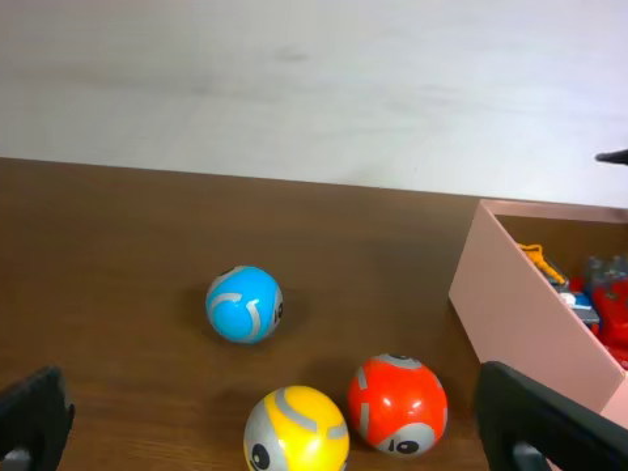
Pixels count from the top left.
Operator: Of the spot at (559, 158) and the spot at (107, 374), is the latter farther from the camera? Return a boolean.
Robot: False
Operator: Not the pixel distance, the real one: how far is the spot at (107, 374) from the spot at (467, 30)? No need to be exact.
Robot: Around 0.55 m, point to point.
Operator: Tell me how far it is between the spot at (145, 408) and the spot at (483, 274). No need to be exact.
Robot: I get 0.28 m.
Operator: Which is the far one, the spot at (467, 30) or the spot at (483, 274)?
Robot: The spot at (467, 30) lies farther out.
Operator: The spot at (63, 372) is how far from the camera? No need to be exact.
Robot: Depth: 0.30 m.
Operator: quick q: the spot at (521, 387) farther from cam than the spot at (145, 408)? Return a boolean.
Robot: False
Operator: Give me the direct distance from the spot at (521, 387) to the spot at (63, 372). No need to be exact.
Robot: Close to 0.32 m.
